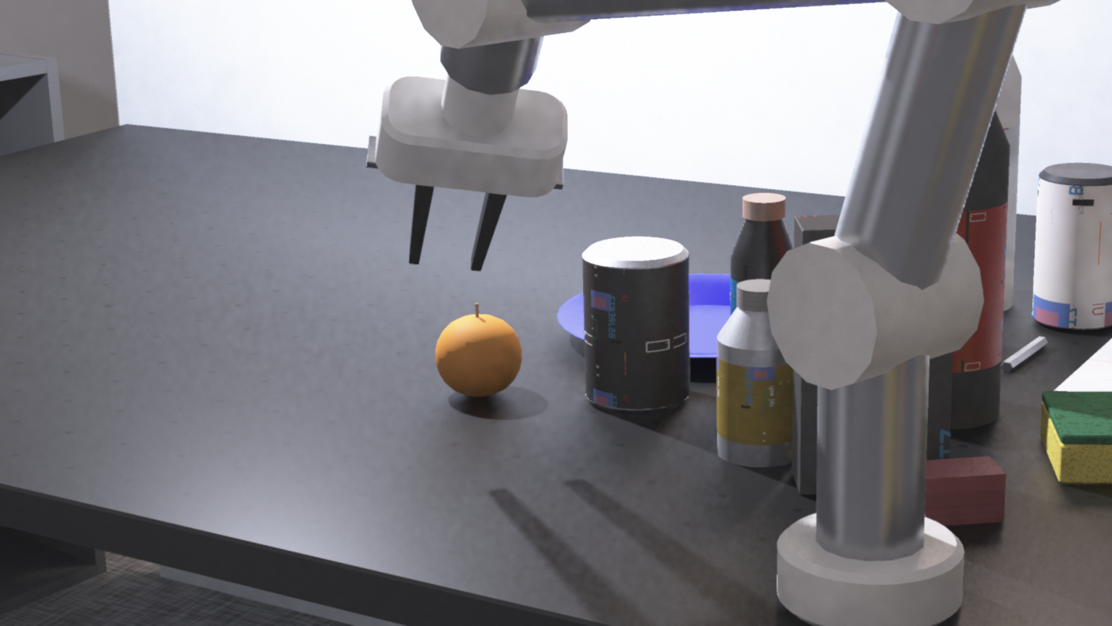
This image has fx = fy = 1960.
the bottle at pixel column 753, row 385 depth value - 1.24 m
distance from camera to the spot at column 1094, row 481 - 1.21 m
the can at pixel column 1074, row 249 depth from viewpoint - 1.49 m
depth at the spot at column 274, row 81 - 2.32 m
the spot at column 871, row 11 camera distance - 1.92 m
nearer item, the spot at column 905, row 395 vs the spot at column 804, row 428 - The spot at column 905, row 395
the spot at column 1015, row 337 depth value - 1.51 m
